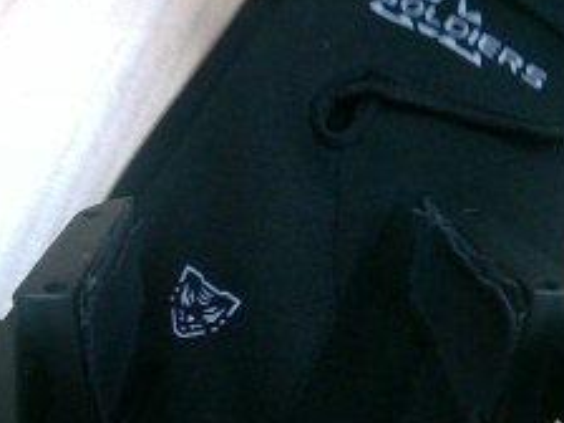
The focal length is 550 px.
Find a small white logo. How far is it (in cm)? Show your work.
Pixel: (202, 305)
Opposite edges: (178, 336), (213, 284)
Apparent size = √((213 - 178)² + (336 - 284)²) = 63 px
Real size ≈ 1.1 cm
Distance from the camera = focal length × real size / apparent size = 550 × 1.1 / 63 = 9.6 cm
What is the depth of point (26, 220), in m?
0.131
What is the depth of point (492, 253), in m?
0.079
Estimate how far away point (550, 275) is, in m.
0.073
